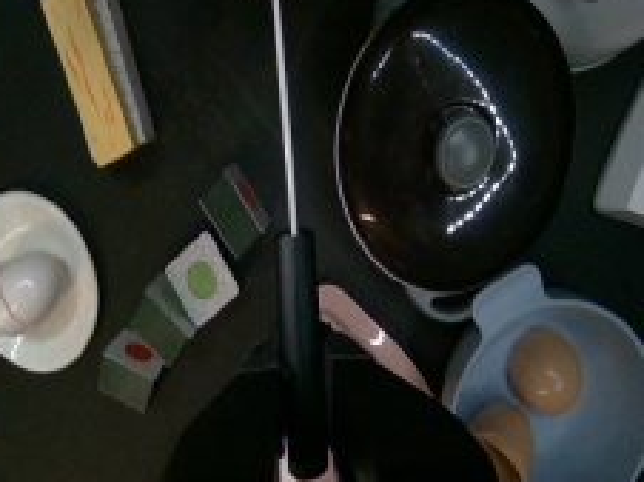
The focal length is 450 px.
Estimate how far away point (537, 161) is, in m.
0.216
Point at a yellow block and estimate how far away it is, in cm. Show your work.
Position in the image: (92, 64)
Edges: (65, 79), (133, 57)
Size in pixels = √((133 - 65)² + (79 - 57)²) = 71 px
Physical size ≈ 4.1 cm
Distance = focal length · physical size / size in pixels = 450 · 4.1 / 71 = 26.0 cm
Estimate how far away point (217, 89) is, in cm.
28.6
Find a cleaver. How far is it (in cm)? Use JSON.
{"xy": [294, 278], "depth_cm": 11.3}
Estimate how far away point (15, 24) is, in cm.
29.3
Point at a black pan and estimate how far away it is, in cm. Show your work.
Position in the image: (457, 121)
Edges: (349, 77), (561, 181)
Size in pixels = √((561 - 349)² + (181 - 77)²) = 236 px
Physical size ≈ 11.2 cm
Distance = focal length · physical size / size in pixels = 450 · 11.2 / 236 = 21.4 cm
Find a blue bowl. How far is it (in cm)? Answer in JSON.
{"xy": [585, 463], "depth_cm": 29.0}
